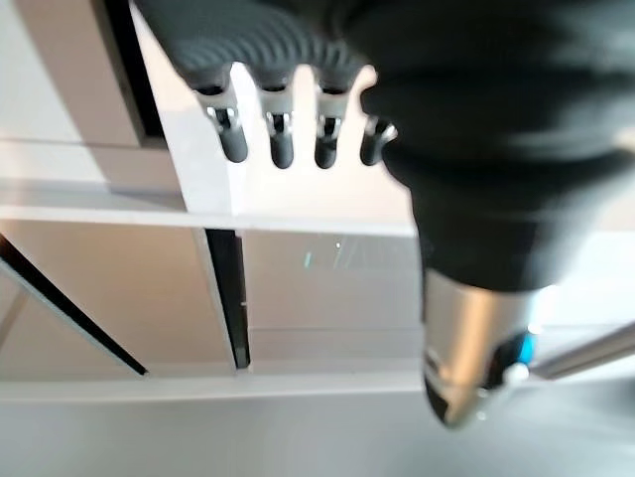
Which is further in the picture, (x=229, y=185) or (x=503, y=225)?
(x=229, y=185)

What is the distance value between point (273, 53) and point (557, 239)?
0.080 metres

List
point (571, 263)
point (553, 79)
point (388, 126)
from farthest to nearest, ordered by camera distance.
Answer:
point (388, 126) → point (571, 263) → point (553, 79)

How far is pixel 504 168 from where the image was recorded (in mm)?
57

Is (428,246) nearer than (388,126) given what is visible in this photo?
Yes

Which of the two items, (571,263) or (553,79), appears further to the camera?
(571,263)

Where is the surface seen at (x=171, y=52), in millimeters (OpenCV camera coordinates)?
(-41, -55, 85)

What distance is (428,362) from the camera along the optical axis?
0.098m

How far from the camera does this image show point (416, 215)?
0.076 metres

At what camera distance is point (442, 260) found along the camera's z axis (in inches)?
2.95

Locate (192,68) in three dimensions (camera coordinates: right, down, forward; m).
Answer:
(-0.038, -0.055, 0.091)

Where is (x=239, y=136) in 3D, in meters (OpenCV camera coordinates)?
(-0.044, -0.062, 0.163)

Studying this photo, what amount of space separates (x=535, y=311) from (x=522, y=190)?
32 mm

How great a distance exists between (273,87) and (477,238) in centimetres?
10.7

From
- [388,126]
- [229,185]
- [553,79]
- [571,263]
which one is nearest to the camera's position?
[553,79]

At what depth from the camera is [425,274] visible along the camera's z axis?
83 millimetres

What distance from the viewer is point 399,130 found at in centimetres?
6.7

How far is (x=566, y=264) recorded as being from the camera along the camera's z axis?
0.215 ft

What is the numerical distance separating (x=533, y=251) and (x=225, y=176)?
270mm

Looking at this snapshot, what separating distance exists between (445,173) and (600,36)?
1.11 inches

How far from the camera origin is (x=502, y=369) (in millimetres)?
82

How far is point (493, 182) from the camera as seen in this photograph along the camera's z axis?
2.27 inches
